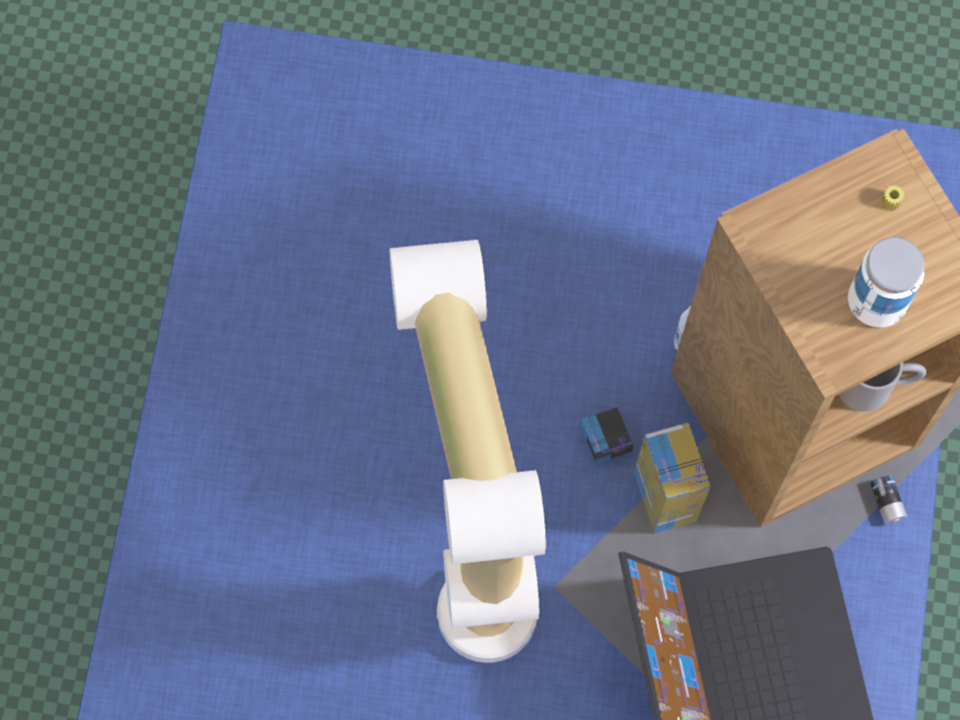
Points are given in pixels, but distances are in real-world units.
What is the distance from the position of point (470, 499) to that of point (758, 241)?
46.4cm

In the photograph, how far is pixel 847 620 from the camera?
3.30 m

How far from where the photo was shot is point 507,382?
341.6 centimetres

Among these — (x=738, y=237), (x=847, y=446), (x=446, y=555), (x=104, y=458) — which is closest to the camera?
(x=738, y=237)

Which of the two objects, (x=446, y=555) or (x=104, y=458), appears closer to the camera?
(x=446, y=555)

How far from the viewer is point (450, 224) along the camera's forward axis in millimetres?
3495

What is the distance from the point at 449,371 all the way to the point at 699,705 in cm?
60.3

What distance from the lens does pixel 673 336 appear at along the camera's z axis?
11.304 feet

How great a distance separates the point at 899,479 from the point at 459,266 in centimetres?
76.1

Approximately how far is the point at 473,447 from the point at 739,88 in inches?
67.30

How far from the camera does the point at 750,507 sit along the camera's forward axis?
335.2 cm

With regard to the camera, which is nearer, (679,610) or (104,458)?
(679,610)

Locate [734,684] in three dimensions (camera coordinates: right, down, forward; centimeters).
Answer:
(34.5, 44.0, 326.4)

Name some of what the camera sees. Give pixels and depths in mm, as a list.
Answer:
- box (671, 477): 3193 mm
- jar (886, 282): 2746 mm

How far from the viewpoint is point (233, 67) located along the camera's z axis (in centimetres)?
357.1

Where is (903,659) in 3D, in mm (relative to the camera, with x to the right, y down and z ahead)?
(579, 410, 3296)

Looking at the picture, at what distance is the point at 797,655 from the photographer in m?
3.28

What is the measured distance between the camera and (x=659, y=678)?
311.4cm
